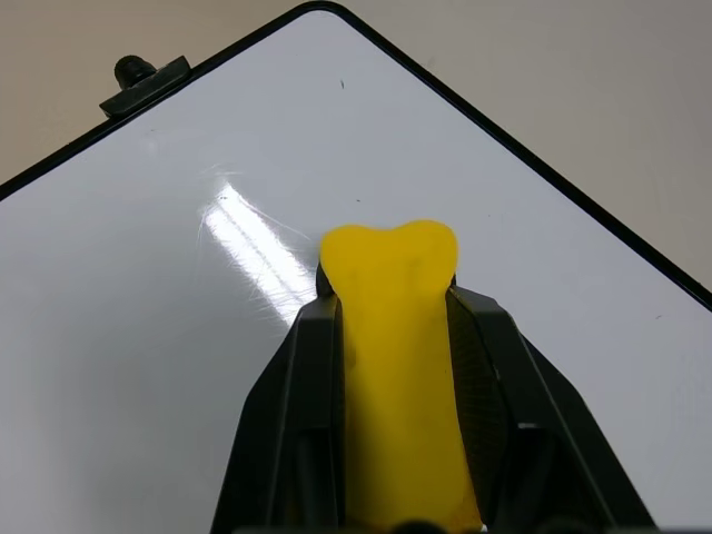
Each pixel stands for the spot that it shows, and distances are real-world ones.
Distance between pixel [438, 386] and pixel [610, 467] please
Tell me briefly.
Approximately 3.6 cm.

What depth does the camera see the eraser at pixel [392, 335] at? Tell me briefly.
Estimated at 9.5 cm.

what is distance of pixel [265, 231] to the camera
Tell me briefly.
Maybe 12.7 cm.

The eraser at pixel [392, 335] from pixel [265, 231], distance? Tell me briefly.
Straight line: 5.3 cm.

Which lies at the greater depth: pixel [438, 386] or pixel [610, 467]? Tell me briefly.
Pixel [438, 386], by depth.

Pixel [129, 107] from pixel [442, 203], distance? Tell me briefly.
Approximately 10.2 cm.

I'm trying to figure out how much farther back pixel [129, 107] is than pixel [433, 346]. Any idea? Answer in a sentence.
I'd say 4.3 cm.

